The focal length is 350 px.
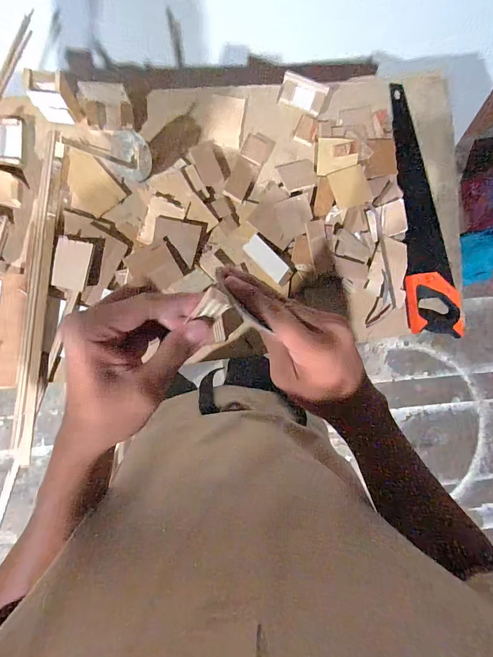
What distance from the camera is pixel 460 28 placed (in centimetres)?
94.3

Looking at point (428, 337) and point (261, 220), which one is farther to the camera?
point (428, 337)

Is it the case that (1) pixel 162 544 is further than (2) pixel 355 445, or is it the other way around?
(2) pixel 355 445

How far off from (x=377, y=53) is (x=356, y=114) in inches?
20.28

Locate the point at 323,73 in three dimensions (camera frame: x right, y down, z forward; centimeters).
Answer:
(24.4, -80.4, 108.8)

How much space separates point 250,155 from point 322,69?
66.1 cm

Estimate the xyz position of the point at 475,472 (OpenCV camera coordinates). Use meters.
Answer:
(1.066, 0.672, 1.611)

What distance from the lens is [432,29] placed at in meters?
0.949

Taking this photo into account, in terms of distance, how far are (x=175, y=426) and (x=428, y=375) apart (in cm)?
143.3

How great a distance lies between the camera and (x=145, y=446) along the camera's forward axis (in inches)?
14.53

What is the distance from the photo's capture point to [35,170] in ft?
2.078

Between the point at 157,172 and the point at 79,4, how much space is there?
2.202ft

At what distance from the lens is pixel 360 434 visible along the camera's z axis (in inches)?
13.30

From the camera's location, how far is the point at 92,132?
2.094ft

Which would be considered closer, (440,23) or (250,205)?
(250,205)

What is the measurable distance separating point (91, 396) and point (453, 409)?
1755 millimetres

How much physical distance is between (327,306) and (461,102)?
967 millimetres

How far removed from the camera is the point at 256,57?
3.344 feet

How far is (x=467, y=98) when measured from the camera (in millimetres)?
1110

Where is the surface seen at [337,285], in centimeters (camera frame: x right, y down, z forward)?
(18.3, -8.8, 69.9)

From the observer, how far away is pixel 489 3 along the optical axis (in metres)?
0.908

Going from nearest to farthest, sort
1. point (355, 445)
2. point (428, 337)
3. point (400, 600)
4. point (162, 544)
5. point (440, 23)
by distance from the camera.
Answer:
point (400, 600), point (162, 544), point (355, 445), point (440, 23), point (428, 337)

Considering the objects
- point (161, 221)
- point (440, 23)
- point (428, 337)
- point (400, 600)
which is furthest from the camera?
point (428, 337)
